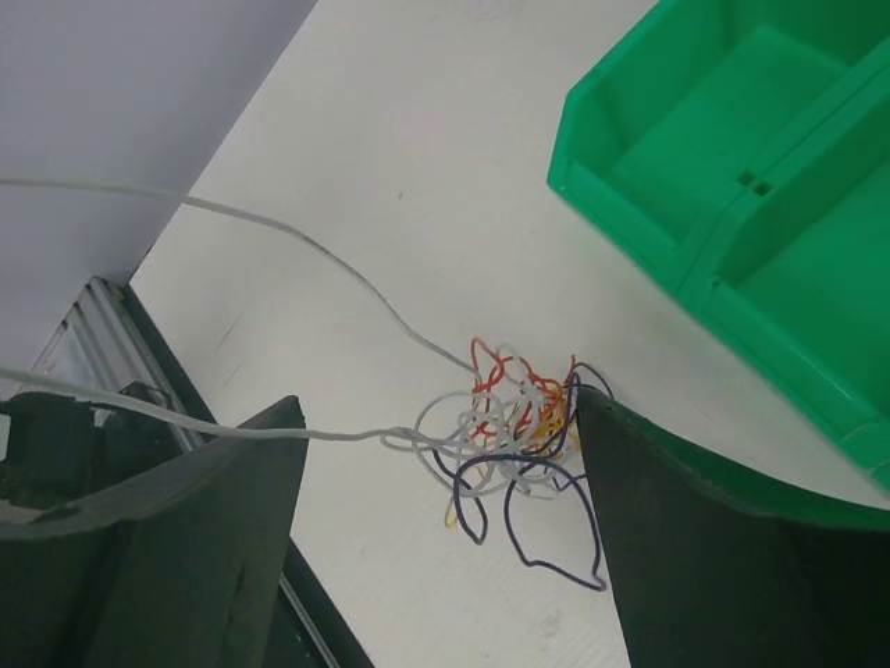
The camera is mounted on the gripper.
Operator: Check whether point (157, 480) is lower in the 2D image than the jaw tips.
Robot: yes
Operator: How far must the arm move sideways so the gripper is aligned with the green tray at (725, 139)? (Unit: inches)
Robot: right: 7.0 inches
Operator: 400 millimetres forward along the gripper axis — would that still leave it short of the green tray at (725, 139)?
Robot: no
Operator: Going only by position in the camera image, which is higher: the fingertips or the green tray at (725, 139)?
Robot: the green tray at (725, 139)
